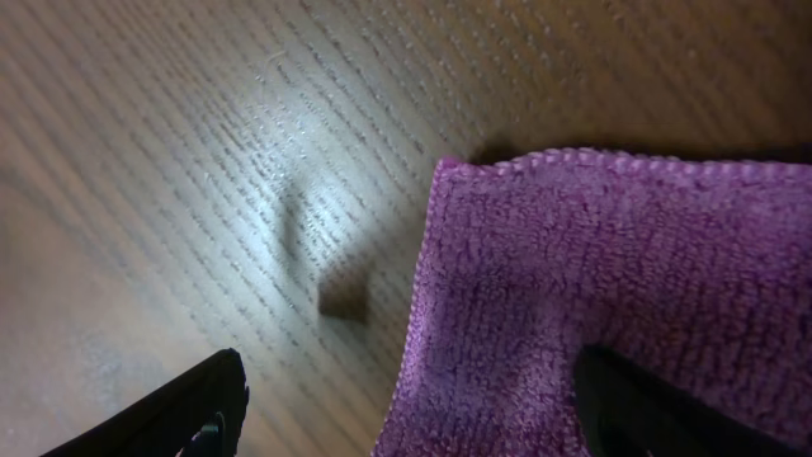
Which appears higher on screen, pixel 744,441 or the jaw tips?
the jaw tips
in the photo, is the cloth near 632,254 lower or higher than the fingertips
higher
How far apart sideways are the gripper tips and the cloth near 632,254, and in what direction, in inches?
1.8 right
